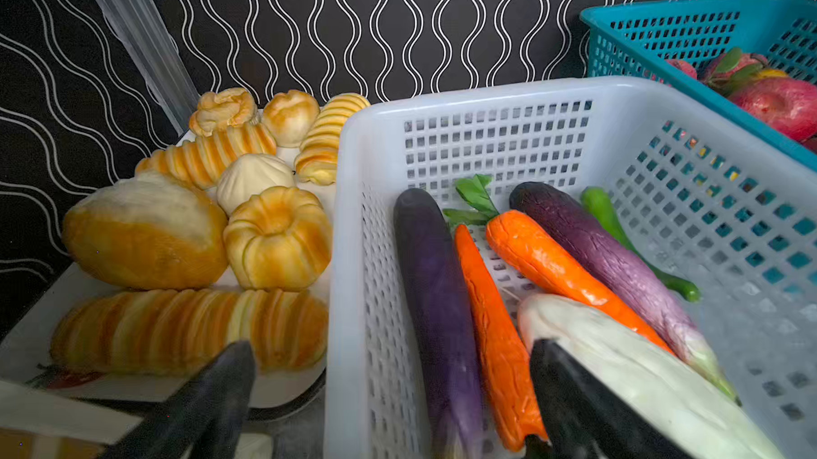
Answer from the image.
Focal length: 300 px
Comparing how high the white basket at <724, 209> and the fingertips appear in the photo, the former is higher.
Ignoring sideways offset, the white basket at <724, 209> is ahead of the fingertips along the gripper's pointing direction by 10 cm.
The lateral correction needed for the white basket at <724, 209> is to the right.
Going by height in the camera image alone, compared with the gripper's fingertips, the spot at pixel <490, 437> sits lower.
